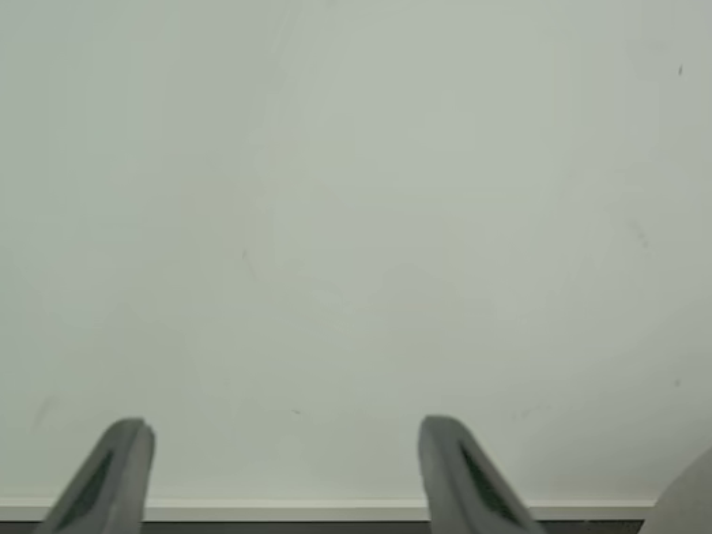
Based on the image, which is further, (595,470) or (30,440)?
(595,470)

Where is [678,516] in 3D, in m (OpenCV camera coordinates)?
(0.301, 0.232, 0.624)

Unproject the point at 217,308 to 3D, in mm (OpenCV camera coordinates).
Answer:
(-142, 42, 677)

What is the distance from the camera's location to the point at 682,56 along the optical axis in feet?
2.361

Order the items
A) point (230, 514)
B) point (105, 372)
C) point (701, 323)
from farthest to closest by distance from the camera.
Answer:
point (701, 323), point (230, 514), point (105, 372)

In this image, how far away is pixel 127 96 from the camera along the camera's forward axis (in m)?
0.596

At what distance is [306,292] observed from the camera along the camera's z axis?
0.699 metres

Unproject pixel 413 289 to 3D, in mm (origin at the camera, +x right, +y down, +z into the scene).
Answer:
(60, 25, 729)

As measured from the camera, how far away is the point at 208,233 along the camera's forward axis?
65.2cm

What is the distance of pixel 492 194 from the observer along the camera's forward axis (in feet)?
2.349

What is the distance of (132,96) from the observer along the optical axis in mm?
598

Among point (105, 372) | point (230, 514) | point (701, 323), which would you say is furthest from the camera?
point (701, 323)

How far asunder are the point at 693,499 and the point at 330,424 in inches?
14.44

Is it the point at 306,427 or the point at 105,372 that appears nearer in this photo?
the point at 105,372

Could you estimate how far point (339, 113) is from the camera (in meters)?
0.650

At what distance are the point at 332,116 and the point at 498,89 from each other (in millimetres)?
160

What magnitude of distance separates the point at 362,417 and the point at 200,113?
0.376m

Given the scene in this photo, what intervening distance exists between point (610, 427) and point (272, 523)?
1.454 ft

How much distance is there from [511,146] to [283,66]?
23.8 cm

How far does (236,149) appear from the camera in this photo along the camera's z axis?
0.635 metres

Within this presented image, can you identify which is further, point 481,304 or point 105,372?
point 481,304

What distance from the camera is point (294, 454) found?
2.493 feet

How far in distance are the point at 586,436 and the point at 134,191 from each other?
2.043ft
